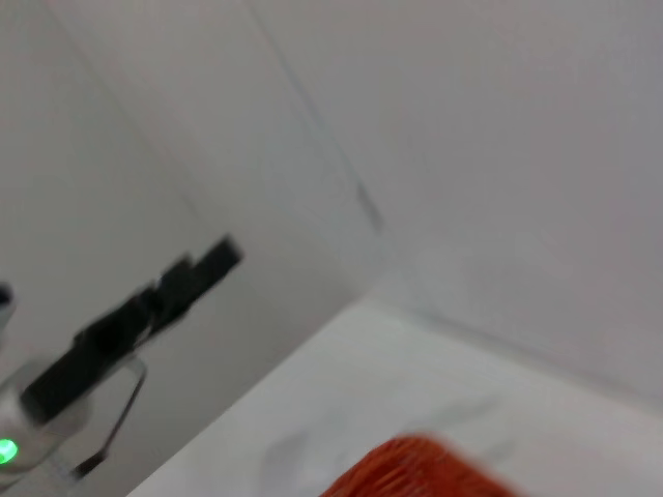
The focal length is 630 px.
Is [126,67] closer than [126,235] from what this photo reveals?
Yes

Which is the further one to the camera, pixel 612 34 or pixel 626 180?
pixel 626 180

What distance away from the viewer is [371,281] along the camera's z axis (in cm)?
69.6

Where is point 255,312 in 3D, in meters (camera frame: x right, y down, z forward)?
(-0.162, 0.121, 1.221)

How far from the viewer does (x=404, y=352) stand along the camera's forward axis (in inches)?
25.06

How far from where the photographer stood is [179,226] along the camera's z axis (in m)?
1.143

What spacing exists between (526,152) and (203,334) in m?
0.931

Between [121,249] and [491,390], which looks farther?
[121,249]

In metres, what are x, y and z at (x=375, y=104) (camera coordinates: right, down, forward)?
(0.027, -0.107, 0.458)

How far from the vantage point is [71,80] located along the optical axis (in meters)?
1.029

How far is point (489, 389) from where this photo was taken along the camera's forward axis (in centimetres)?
50.9

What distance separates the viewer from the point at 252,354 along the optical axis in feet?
4.045

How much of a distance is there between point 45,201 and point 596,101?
95.0 centimetres

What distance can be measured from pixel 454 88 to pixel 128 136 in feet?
2.736

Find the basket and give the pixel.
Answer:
[415,471]

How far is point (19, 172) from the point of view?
1010mm

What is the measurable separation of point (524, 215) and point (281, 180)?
385 mm

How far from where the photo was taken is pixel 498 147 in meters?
0.374
